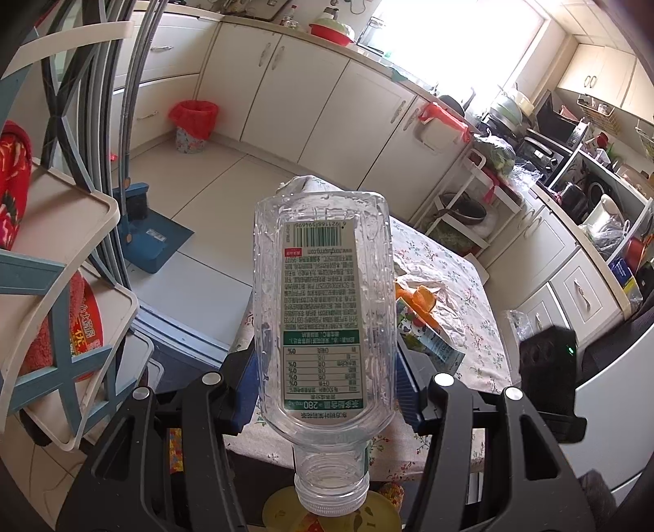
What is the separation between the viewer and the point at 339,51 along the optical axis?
877mm

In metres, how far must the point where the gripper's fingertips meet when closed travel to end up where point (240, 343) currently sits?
0.137

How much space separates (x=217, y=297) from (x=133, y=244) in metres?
0.319

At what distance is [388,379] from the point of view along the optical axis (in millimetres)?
86

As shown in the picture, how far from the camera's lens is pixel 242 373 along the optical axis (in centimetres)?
7.9

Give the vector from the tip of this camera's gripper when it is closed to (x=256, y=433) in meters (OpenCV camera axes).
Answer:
(-0.058, 0.106, 0.042)

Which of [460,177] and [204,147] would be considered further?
[204,147]

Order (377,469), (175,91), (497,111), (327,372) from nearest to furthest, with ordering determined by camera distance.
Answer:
(327,372) < (377,469) < (175,91) < (497,111)

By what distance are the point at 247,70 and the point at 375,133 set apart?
76.7cm

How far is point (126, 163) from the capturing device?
42.7 cm

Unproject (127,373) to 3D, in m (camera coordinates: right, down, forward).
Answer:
(-0.356, 0.192, 0.318)

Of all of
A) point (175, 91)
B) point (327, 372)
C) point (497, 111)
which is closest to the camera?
point (327, 372)

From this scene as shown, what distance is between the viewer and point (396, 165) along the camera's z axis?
1237 mm

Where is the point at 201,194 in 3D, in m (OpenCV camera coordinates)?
(-0.535, -0.309, 0.963)

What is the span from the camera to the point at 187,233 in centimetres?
80.3

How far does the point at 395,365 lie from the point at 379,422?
0.023 metres

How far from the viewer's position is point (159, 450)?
0.047 meters

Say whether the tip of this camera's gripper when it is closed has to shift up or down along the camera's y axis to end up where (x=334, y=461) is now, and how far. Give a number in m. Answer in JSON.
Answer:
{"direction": "down", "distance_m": 0.052}

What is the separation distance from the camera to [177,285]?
26.35 inches

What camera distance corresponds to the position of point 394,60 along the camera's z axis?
1236 millimetres

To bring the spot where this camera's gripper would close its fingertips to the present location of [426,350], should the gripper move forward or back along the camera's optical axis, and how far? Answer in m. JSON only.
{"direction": "forward", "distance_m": 0.139}

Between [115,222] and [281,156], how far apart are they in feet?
4.194

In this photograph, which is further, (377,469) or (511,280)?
(511,280)

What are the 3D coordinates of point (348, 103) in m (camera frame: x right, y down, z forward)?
(0.117, -0.808, 1.060)

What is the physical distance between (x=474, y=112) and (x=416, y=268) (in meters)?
1.630

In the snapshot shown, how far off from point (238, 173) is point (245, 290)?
70.7cm

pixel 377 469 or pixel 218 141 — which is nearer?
pixel 377 469
